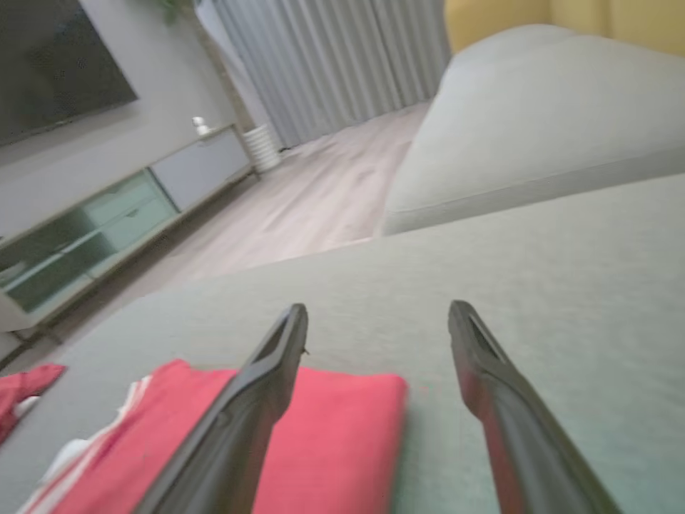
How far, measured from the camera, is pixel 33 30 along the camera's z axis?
2.08m

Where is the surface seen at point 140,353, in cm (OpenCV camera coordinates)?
(-20.7, 9.9, 37.0)

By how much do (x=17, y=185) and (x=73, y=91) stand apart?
667 millimetres

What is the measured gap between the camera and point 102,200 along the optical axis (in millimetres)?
1987

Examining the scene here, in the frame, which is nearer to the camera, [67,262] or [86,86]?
[67,262]

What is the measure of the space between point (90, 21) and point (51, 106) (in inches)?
28.00

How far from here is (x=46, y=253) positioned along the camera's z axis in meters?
1.75

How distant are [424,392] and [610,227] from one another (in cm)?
17.7

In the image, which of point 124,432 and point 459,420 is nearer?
point 459,420

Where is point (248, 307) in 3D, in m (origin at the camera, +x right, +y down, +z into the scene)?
(-0.092, 0.050, 0.355)

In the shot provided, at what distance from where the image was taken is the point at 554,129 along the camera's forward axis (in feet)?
1.59

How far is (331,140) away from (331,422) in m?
3.46

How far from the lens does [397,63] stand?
330.7 centimetres

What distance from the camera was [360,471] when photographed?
0.13m

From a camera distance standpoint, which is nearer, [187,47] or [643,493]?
[643,493]

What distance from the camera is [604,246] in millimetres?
213

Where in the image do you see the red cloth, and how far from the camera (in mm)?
[337, 442], 144 mm

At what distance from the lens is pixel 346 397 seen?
0.539 feet

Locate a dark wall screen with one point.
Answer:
(8, 65)
